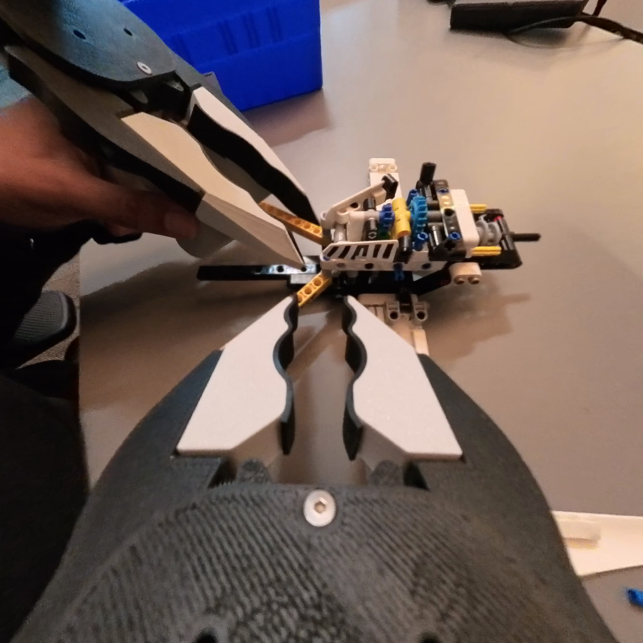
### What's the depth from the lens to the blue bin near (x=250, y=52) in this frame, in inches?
10.8 in.

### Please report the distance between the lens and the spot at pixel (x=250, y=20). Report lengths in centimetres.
25.2 cm.

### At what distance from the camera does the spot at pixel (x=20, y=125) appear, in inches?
5.0 in.

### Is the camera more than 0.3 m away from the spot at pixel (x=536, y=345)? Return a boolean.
False

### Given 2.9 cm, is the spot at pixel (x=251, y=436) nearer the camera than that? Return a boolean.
False

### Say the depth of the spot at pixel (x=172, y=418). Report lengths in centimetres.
7.0 cm.

